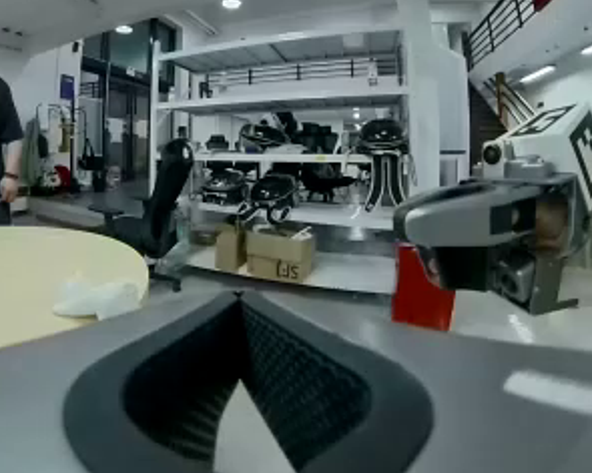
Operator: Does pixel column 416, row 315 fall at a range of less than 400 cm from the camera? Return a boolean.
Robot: true
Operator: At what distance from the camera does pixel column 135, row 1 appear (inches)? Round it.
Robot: I'd say 94 in.
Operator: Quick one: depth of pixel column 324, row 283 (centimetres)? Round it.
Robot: Roughly 211 cm from the viewpoint.
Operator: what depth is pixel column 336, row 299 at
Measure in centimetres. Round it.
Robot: 212 cm.
